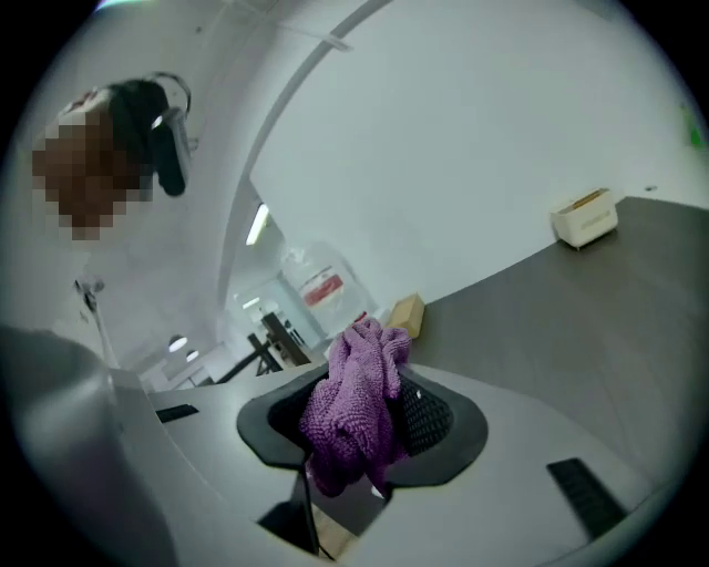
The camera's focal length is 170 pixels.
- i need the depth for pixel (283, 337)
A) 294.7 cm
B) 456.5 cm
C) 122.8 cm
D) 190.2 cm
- D
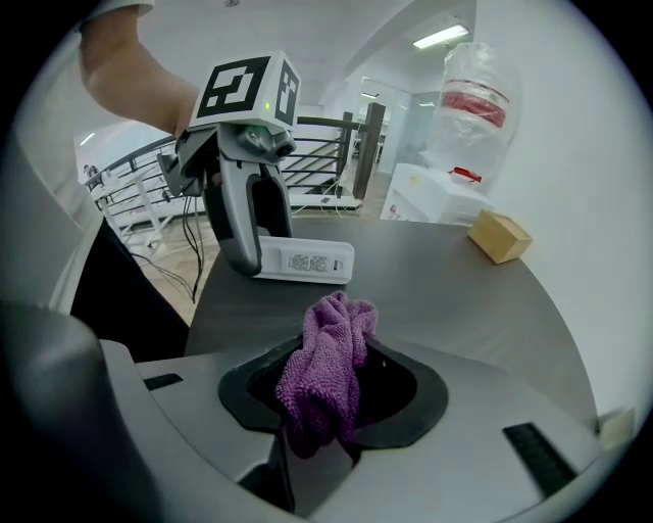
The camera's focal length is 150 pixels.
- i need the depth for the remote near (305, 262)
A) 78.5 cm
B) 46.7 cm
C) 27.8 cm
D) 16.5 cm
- D
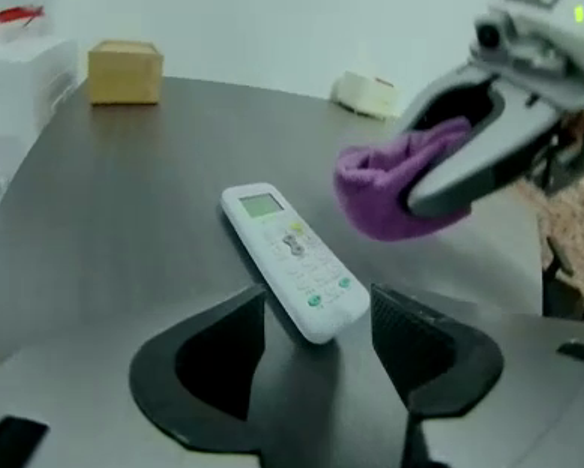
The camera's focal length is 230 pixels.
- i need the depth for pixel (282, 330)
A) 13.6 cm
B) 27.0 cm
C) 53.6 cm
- A
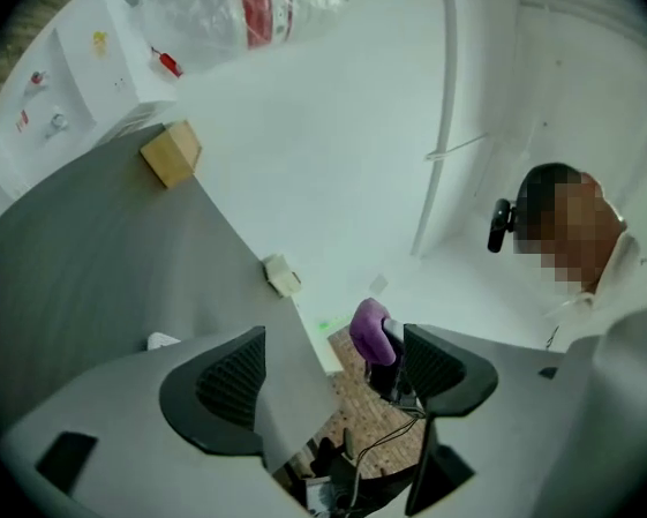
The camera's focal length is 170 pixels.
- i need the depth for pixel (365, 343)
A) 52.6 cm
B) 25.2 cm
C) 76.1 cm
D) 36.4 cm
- B
